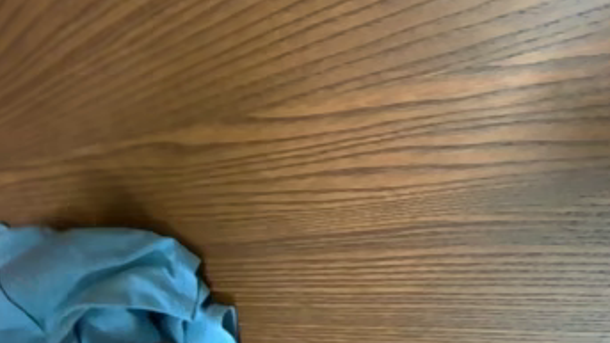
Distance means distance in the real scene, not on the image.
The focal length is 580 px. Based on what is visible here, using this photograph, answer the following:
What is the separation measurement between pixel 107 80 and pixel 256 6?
123 millimetres

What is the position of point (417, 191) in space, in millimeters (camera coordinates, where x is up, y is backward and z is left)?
(-10, -285, -57)

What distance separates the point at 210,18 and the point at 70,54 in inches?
4.56

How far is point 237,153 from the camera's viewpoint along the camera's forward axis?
33.7 centimetres

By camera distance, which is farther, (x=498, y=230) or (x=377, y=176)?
(x=377, y=176)

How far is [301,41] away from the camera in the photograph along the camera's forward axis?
0.297 meters

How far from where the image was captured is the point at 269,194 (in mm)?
334

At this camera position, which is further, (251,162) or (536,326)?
(251,162)

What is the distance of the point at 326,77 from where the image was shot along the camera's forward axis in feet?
0.968

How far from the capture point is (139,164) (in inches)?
14.94

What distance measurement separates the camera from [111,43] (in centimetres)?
36.5

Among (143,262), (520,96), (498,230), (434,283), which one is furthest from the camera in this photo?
(143,262)

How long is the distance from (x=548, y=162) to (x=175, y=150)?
0.219 m

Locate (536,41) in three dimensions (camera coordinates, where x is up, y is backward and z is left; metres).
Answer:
(0.056, -0.238, -0.100)

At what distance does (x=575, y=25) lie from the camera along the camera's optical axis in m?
0.228

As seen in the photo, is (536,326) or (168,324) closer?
(536,326)

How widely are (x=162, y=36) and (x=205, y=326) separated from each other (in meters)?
0.179

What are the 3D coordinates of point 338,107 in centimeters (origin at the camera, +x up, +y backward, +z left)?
(3.3, -29.6, -1.8)

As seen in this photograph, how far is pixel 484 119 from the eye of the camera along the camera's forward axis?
259mm

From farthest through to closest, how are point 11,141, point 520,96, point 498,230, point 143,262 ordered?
point 11,141 → point 143,262 → point 498,230 → point 520,96

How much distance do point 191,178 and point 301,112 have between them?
0.092 meters

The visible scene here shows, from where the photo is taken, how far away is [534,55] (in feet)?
0.787

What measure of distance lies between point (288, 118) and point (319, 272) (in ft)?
0.293
